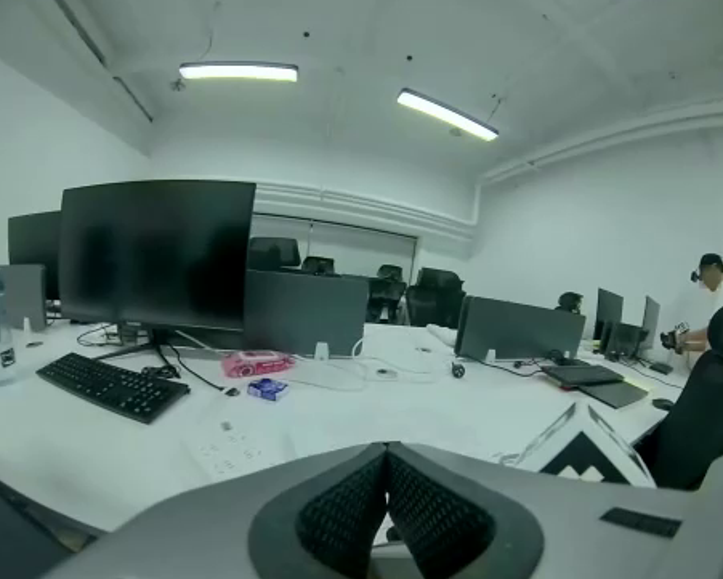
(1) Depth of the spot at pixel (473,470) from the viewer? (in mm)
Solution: approximately 61 millimeters
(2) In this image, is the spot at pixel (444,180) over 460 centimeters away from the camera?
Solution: nope
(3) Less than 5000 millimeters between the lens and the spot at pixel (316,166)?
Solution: yep
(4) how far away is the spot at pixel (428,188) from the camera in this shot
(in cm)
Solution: approximately 358.6 centimeters
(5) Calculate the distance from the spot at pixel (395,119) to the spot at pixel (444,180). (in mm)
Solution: approximately 1192 millimeters
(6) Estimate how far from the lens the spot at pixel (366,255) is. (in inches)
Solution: approximately 159.4 inches
